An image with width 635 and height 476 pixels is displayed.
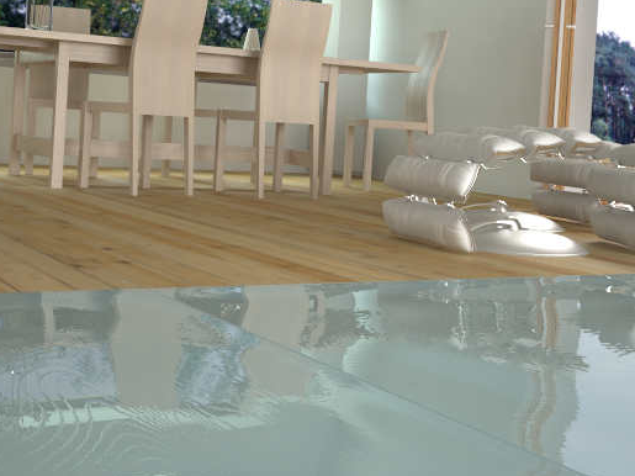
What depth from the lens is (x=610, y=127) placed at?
68.7 feet

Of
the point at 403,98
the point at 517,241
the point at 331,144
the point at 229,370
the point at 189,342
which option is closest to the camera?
the point at 229,370

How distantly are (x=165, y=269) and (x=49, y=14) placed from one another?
10.6ft

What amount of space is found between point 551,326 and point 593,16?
4942mm

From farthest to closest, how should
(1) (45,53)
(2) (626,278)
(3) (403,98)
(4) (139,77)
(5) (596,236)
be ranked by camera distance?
(3) (403,98) → (1) (45,53) → (4) (139,77) → (5) (596,236) → (2) (626,278)

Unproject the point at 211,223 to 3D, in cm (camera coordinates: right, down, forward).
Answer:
(-40, -6, 411)

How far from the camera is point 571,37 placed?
6.71 m

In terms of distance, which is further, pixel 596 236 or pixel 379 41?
pixel 379 41

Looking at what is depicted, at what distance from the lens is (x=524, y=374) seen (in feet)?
6.14

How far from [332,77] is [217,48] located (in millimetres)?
749

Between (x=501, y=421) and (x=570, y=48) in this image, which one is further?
(x=570, y=48)

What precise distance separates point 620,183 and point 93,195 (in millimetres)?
2442

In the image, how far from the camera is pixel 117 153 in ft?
19.6

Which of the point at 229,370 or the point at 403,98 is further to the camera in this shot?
the point at 403,98

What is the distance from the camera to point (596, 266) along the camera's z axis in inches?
136

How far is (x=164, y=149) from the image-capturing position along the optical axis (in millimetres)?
6105

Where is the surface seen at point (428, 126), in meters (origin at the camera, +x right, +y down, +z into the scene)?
(0.69, -0.69, 6.70)

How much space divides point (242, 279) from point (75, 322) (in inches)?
28.5

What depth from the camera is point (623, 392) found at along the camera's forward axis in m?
1.78

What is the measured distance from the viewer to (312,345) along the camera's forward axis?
6.58 ft

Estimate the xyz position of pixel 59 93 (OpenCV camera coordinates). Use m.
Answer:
(-1.26, -0.71, 5.32)

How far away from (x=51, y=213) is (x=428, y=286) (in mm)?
1838

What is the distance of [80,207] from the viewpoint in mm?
4440
